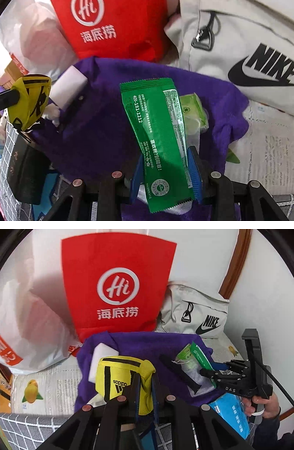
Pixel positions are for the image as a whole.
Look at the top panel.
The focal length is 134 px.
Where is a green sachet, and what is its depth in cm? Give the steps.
Position in the image: (157, 132)
Edge pixels: (139, 148), (185, 137)
Span in the image = √((185 - 139)² + (148 - 137)²) = 47 px
Physical span ≈ 4.1 cm
Distance from the camera = focal length × physical span / span in the image = 134 × 4.1 / 47 = 11.7 cm
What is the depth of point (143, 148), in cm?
10.9
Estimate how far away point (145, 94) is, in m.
0.121
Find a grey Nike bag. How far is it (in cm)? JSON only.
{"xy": [250, 49], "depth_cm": 14.0}
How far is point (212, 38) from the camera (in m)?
0.160
